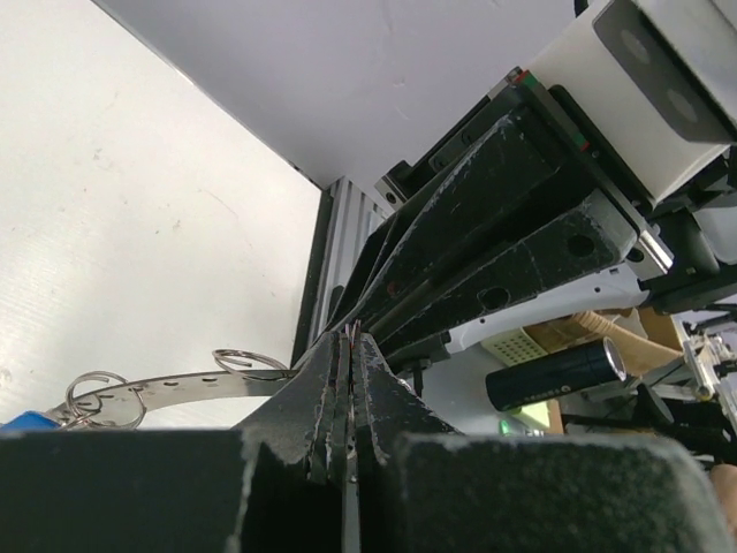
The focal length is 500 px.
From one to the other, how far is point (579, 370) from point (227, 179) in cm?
58.3

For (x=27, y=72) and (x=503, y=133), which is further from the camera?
(x=27, y=72)

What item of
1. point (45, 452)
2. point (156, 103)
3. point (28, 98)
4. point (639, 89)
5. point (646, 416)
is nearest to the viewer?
point (45, 452)

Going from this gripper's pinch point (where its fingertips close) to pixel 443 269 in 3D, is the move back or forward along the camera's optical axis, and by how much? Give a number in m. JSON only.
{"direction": "forward", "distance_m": 0.025}

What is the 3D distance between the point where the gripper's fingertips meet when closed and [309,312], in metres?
0.448

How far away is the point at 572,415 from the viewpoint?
11.416ft

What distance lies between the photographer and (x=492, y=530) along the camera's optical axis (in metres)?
0.030

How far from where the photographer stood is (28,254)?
374mm

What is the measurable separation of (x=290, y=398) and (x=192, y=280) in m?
0.421

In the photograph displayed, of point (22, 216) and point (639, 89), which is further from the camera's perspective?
point (22, 216)

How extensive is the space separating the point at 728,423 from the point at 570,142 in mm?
4272

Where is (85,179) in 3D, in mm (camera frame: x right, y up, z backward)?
(-251, 86, -436)

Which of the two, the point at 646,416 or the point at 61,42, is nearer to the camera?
the point at 61,42

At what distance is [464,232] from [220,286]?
386 millimetres

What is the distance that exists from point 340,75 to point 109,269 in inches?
15.11

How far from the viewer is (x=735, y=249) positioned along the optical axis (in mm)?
431

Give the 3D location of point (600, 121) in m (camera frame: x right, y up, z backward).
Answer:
(0.071, 0.048, -0.155)

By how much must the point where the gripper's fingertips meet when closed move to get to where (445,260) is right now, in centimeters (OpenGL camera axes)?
(3.1, 2.5, -2.4)

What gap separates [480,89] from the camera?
66.6 cm

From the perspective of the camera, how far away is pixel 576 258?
15.5 centimetres

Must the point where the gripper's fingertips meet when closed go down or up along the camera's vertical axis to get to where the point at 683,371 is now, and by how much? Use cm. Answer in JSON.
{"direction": "down", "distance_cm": 66.4}

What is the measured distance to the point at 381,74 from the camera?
646mm

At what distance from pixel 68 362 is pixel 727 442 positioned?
407.7 centimetres

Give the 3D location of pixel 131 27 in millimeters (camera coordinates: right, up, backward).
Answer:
(-277, 292, -576)

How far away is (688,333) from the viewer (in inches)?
123.77

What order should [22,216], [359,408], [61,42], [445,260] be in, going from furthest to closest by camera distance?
[61,42] → [22,216] → [445,260] → [359,408]

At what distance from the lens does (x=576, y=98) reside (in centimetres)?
15.6
